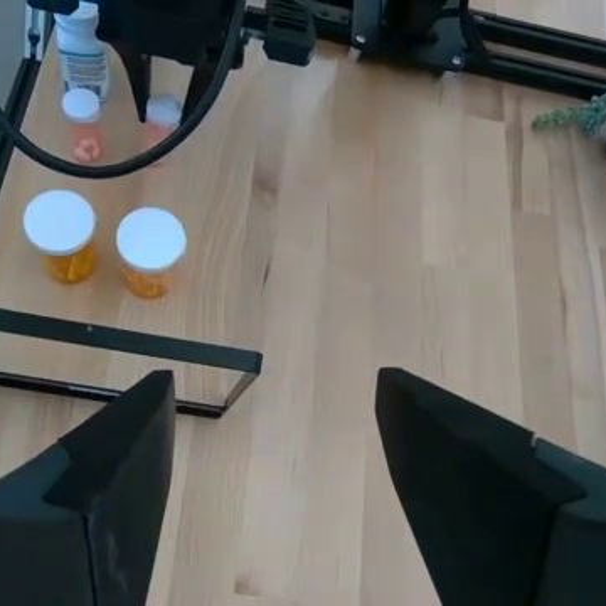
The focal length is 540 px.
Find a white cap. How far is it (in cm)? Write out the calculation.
Pixel: (61, 217)
Edge pixels: (24, 223), (95, 223)
Apparent size = 95 - 24 = 71 px
Physical size ≈ 4.4 cm
Depth = focal length · physical size / apparent size = 540 · 4.4 / 71 = 33.5 cm
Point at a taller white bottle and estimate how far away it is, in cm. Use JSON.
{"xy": [83, 51], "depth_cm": 41.2}
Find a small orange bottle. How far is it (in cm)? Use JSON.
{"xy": [79, 100], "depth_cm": 39.2}
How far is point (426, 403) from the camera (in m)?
0.086
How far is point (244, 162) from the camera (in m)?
0.468
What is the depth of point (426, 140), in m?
0.563
